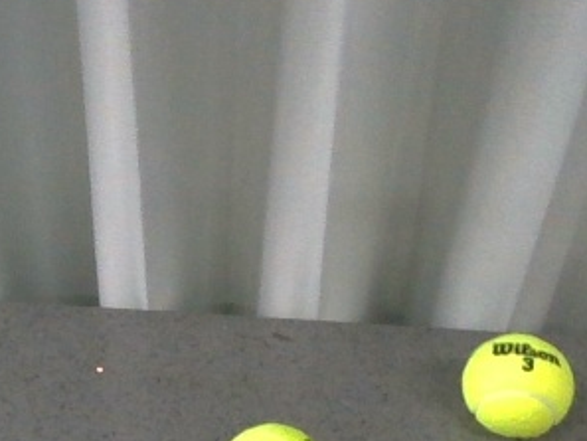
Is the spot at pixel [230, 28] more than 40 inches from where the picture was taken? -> no
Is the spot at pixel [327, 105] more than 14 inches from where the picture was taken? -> yes
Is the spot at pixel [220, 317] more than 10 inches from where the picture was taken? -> yes
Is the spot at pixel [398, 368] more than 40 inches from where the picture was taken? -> no
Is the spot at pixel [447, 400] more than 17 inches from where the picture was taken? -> yes
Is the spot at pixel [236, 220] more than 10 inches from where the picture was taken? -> yes
